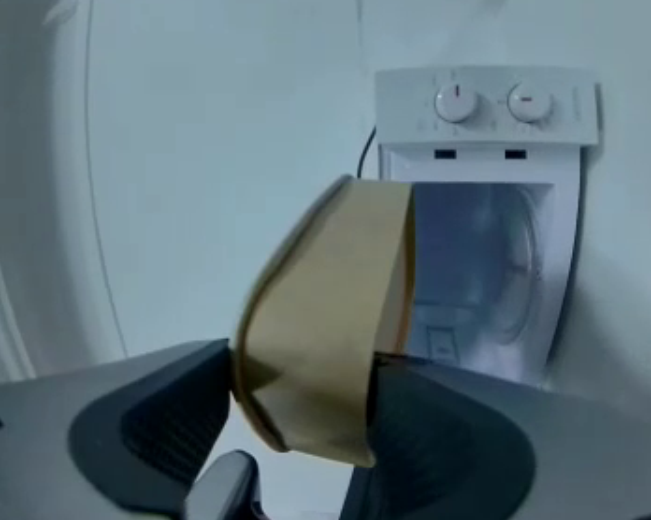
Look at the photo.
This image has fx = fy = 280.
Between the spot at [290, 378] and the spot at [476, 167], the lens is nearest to the spot at [290, 378].
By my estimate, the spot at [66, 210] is 115.9 cm from the camera.
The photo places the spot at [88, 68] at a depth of 82.9 cm.
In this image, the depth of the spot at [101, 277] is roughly 118.9 cm.
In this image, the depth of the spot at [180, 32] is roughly 66.9 cm.
